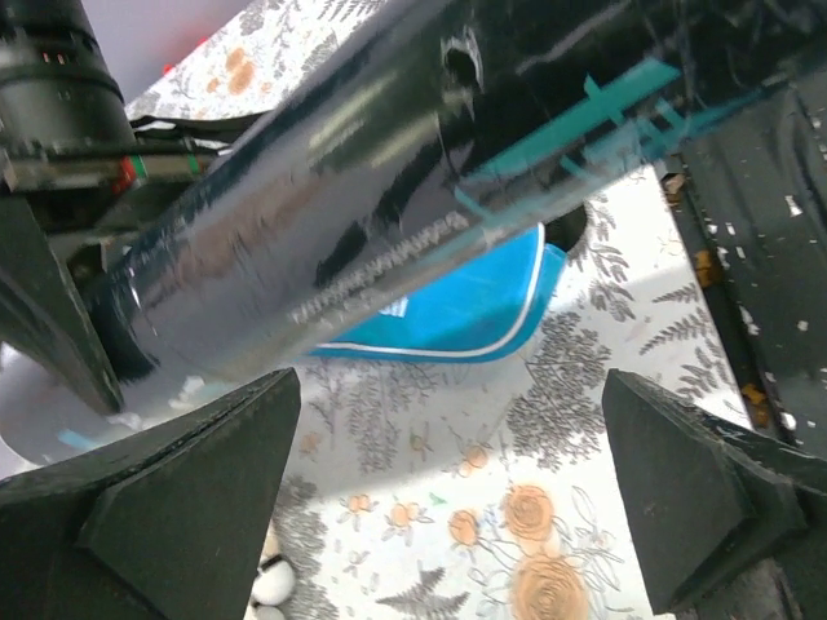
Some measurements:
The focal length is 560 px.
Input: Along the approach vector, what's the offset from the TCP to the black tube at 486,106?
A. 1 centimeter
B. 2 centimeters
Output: B
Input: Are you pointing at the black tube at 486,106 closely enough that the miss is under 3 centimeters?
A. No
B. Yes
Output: A
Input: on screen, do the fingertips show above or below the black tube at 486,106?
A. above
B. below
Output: B
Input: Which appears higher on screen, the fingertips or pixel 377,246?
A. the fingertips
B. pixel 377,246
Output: B
